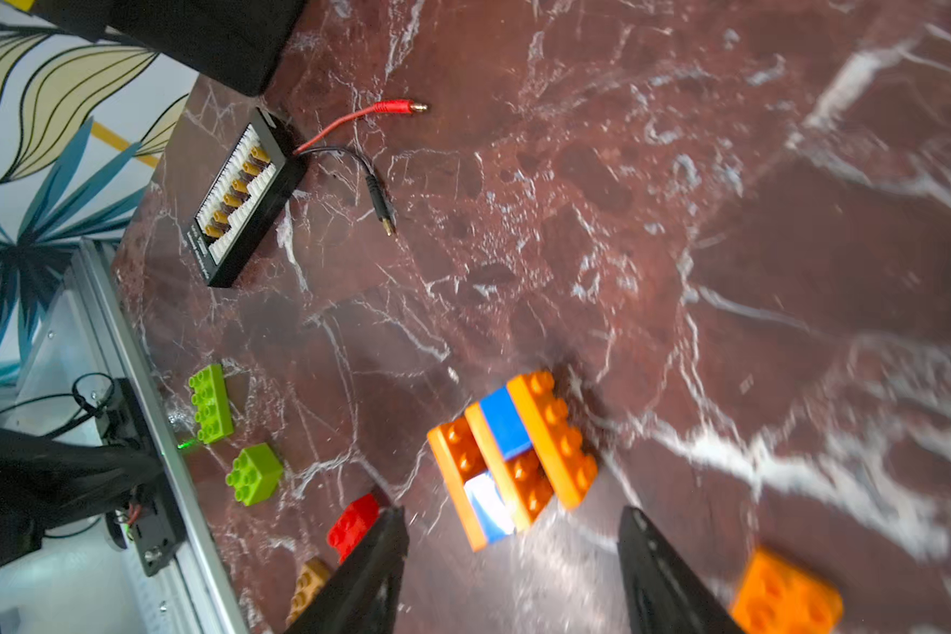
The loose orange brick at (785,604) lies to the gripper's right.
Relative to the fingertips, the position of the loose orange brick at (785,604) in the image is lower.
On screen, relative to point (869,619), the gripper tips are higher.
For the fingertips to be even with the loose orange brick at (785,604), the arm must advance 2.6 centimeters.
